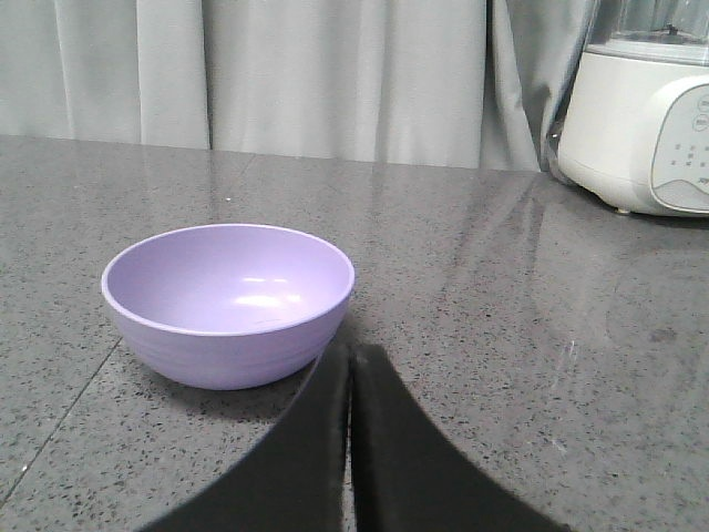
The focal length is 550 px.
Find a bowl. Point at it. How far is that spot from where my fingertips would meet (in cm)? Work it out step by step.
Where the fingertips would meet: pixel (353, 386), depth: about 12.0 cm
Bowl: pixel (229, 303), depth: about 34.5 cm
Ahead = object depth - fingertip depth = 34.5 - 12.0 = 22.5 cm
Right of the fingertips: about -7.7 cm
Down from the fingertips: about 0.4 cm
Distance = sqrt(ahead^2 + right^2 + down^2) = sqrt(22.5^2 + (-7.7)^2 + 0.4^2) = 23.8 cm
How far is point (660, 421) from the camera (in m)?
0.298
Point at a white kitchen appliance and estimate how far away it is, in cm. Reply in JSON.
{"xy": [645, 121], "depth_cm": 55.9}
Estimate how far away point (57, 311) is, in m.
0.356
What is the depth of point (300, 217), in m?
0.543
